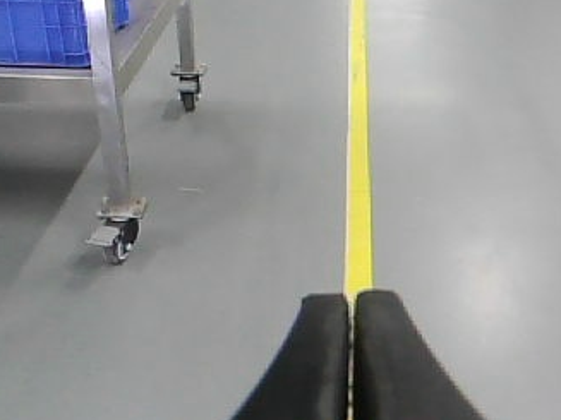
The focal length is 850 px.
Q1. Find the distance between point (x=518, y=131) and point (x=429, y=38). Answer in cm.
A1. Approximately 76.7cm.

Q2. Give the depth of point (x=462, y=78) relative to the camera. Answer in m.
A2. Roughly 2.520m from the viewpoint.

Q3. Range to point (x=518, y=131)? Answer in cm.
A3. Depth: 220.0cm.

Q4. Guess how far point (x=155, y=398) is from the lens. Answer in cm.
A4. Its depth is about 139.2cm.

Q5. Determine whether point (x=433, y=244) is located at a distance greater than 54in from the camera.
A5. yes

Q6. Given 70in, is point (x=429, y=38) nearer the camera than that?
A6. no

